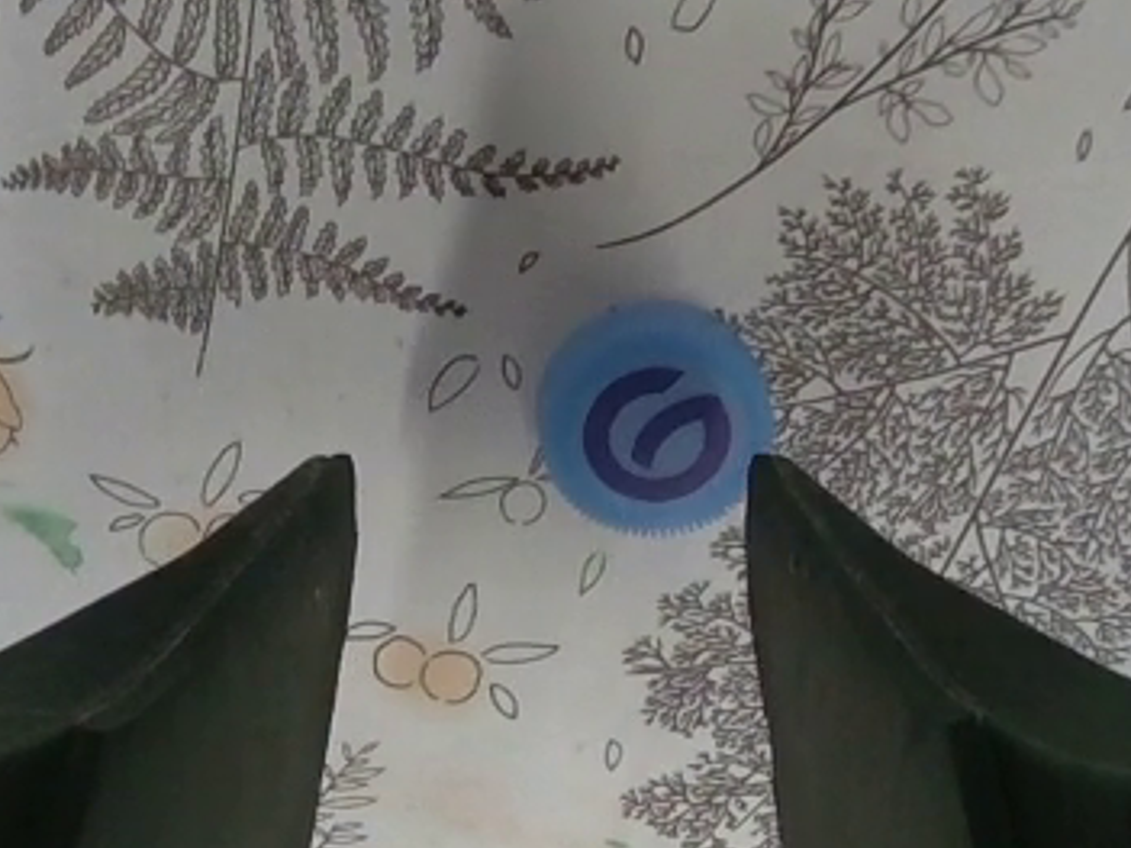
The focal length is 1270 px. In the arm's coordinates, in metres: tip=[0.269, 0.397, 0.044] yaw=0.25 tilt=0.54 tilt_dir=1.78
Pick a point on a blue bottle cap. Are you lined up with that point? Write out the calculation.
Blue bottle cap: at (655, 411)
Going straight down, the gripper lands at: (544, 401)
Offset right in the picture ≈ 0.014 m
Offset up in the picture ≈ -0.001 m
Picture right, in the arm's axes = (cos(yaw), sin(yaw)) = (cos(0.25), sin(0.25)) = (0.969, 0.247)
Picture up, in the arm's axes = (-sin(yaw), cos(yaw)) = (-0.247, 0.969)
Move = offset right × picture right + offset up × picture up = 0.014 × (0.969, 0.247) + (-0.001) × (-0.247, 0.969) = (0.014, 0.002) m
Target = tip + move = (0.269, 0.397) + (0.014, 0.002) = (0.283, 0.399) m
Distance to move = √(0.014² + 0.002²) = 0.014 m
Lined up (within 0.02 m)? 0.014 < 0.02, so yes
